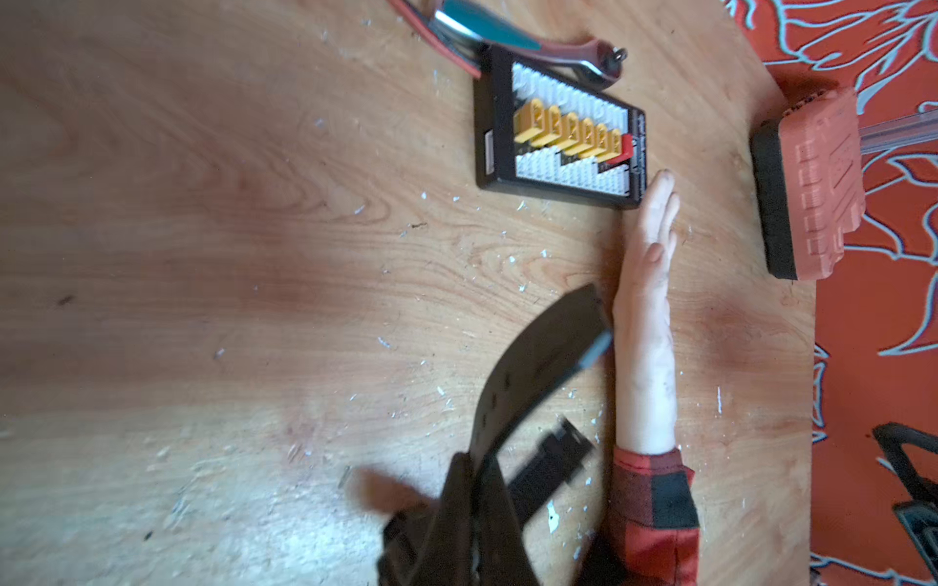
For a two-finger grasp, how wide is the black connector board @ (516, 167), in inches?
=> My estimate is 2.8 in.
In terms of depth, which comes first from the camera: the sleeve @ (643, 550) or the black connector board @ (516, 167)?
=> Closer: the black connector board
